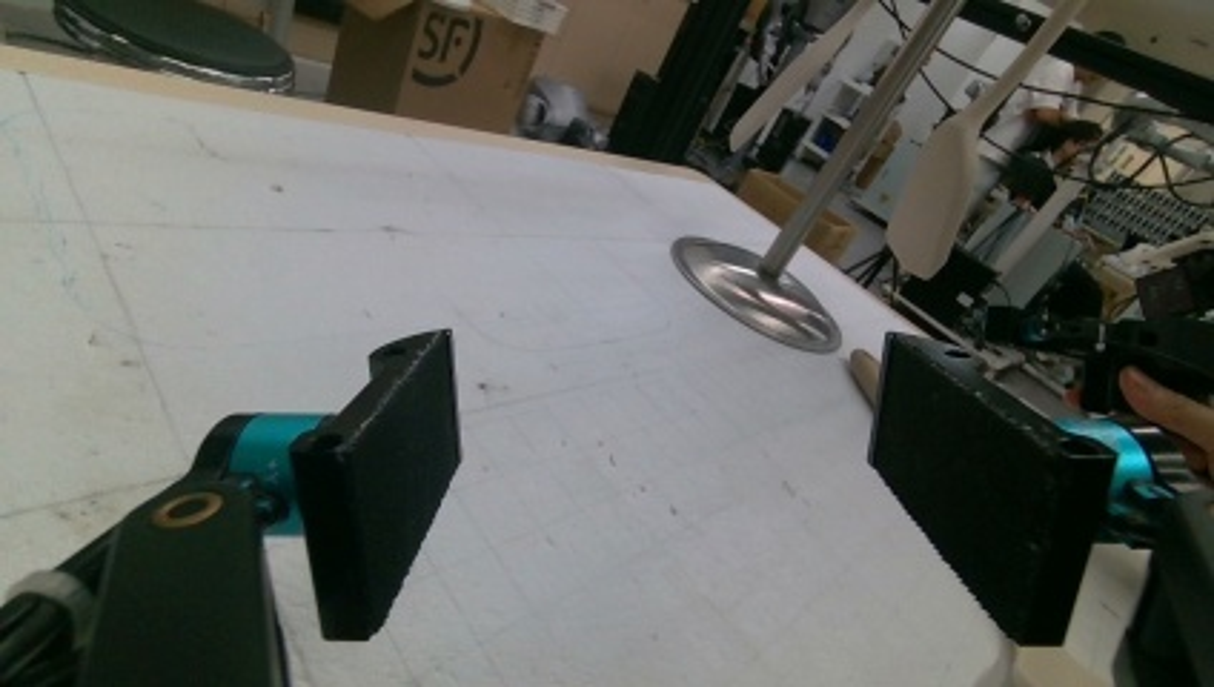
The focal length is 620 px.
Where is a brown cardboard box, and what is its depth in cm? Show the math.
Position in the image: (430, 61)
Opposite edges: (339, 43), (528, 76)
Size in the image = sqrt((528 - 339)**2 + (76 - 43)**2) = 192 px
True size ~ 55.6 cm
Depth = focal length * true size / size in the image = 620 * 55.6 / 192 = 179.5 cm
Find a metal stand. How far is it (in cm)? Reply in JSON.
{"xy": [743, 279], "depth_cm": 46.5}
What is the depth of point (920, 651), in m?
0.24
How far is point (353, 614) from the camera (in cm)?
6.8
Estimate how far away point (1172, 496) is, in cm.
6.7
